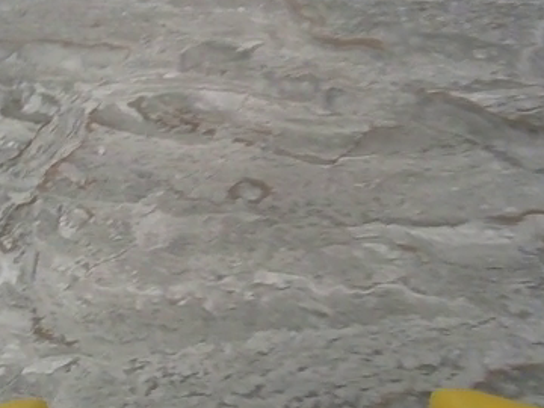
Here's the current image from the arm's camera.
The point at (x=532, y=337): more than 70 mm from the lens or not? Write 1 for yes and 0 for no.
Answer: 1
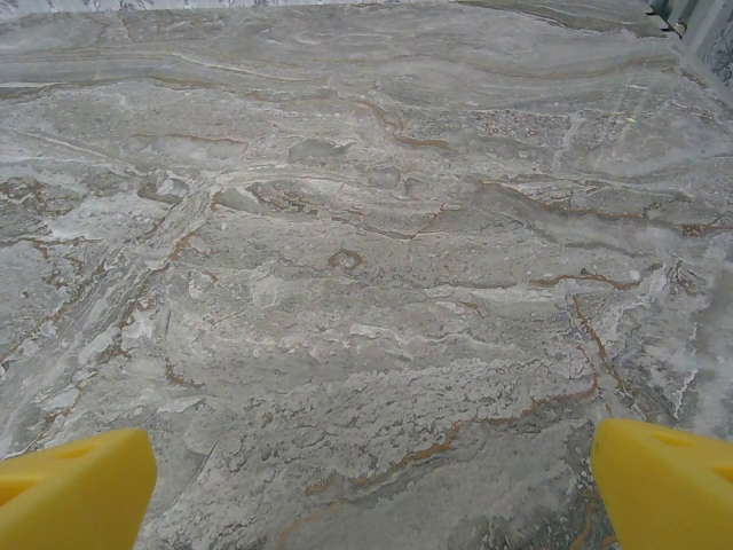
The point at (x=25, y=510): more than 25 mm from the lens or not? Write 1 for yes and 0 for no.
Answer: 1
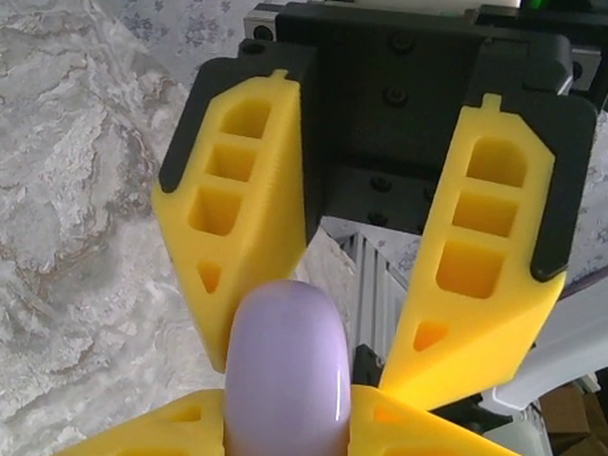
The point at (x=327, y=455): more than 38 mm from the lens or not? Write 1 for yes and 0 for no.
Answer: 1
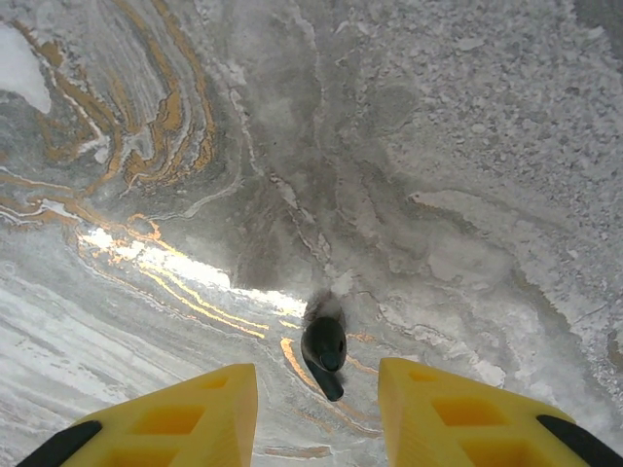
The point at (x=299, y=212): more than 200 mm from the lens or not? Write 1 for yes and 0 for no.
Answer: 0
